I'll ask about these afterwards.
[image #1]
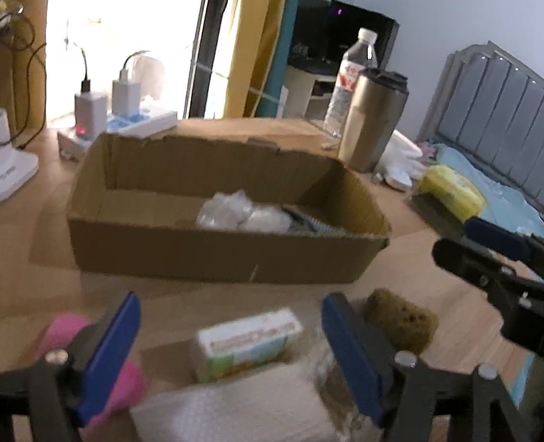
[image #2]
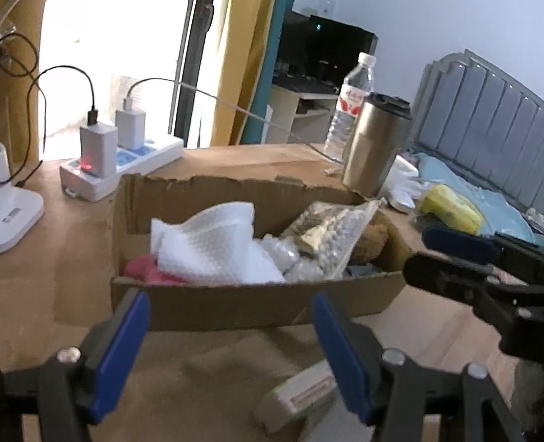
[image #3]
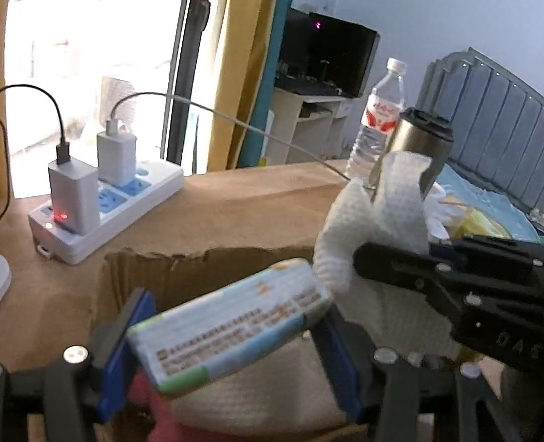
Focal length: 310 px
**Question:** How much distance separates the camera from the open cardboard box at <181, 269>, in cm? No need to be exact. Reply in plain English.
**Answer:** Along the camera's viewing axis, the open cardboard box at <181, 269> is 19 cm out.

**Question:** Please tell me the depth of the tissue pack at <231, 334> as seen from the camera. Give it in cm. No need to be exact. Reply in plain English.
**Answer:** From the viewpoint of this photo, the tissue pack at <231, 334> is 9 cm away.

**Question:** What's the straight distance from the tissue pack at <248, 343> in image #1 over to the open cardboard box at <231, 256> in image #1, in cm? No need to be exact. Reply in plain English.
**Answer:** In the real scene, the tissue pack at <248, 343> in image #1 and the open cardboard box at <231, 256> in image #1 are separated by 8 cm, point to point.

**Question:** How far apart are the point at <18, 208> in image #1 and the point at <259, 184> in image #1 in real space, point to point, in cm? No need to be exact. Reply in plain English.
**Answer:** The segment joining the point at <18, 208> in image #1 and the point at <259, 184> in image #1 has a length of 27 cm.

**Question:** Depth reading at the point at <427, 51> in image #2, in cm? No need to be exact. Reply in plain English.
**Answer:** The z-distance from the camera to the point at <427, 51> in image #2 is 175 cm.

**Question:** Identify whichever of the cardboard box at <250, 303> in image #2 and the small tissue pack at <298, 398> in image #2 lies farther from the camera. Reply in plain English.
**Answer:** As for the cardboard box at <250, 303> in image #2 and the small tissue pack at <298, 398> in image #2, the farther away is the cardboard box.

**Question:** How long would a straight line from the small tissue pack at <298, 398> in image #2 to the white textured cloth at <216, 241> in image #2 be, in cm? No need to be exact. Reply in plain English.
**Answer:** Measured point to point, the small tissue pack at <298, 398> in image #2 and the white textured cloth at <216, 241> in image #2 are 12 cm apart.

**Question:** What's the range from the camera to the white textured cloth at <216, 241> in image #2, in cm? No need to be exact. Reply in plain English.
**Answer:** From where the picture was taken, the white textured cloth at <216, 241> in image #2 is about 21 cm away.

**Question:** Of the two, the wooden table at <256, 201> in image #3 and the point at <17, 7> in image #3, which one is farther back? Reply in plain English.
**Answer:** Of the wooden table at <256, 201> in image #3 and the point at <17, 7> in image #3, the one farther from the camera is the point at <17, 7> in image #3.

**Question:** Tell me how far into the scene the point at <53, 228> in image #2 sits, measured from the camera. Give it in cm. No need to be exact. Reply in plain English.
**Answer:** Seen from the camera, the point at <53, 228> in image #2 lies at a depth of 26 cm.

